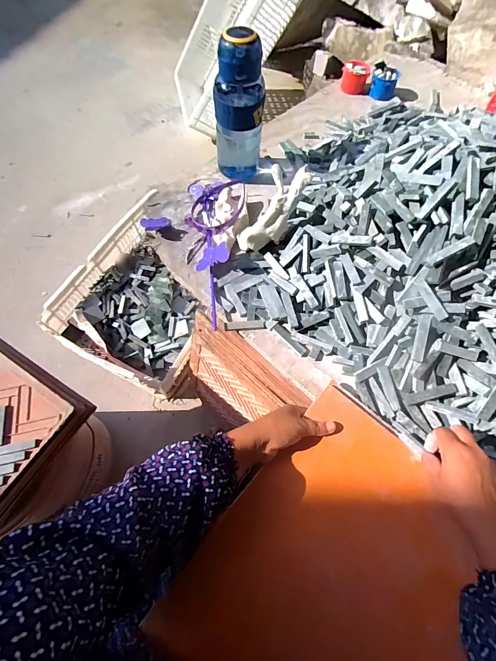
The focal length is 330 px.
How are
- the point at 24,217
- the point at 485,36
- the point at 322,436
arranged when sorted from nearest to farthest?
the point at 322,436
the point at 485,36
the point at 24,217

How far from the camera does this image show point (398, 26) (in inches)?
36.91

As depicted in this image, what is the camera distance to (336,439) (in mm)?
430

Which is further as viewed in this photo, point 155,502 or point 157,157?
point 157,157

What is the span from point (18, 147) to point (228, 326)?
1.054m

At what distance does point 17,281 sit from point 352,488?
3.217 feet

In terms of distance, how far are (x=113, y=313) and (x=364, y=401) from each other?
712mm

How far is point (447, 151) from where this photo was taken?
45.1cm

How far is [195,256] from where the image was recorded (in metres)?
0.567

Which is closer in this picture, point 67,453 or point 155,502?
point 155,502

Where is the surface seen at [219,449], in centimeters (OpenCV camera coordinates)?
(-3.3, 13.9, 37.8)

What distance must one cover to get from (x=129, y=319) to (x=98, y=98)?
3.169ft

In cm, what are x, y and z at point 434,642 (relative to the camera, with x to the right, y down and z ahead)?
(20.3, 33.8, 35.3)

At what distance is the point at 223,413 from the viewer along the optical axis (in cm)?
85.1

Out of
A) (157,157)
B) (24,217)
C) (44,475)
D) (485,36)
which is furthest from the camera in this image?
(157,157)

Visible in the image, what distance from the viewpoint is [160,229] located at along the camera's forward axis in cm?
57.4

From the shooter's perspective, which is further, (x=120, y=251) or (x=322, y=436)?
(x=120, y=251)

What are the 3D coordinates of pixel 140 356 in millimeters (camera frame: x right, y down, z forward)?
(-296, 71, 898)

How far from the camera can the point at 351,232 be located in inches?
20.10

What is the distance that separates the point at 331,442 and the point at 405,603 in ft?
0.609

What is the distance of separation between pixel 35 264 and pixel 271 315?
0.811 metres

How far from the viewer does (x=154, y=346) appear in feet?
3.012

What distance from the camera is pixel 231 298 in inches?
21.06
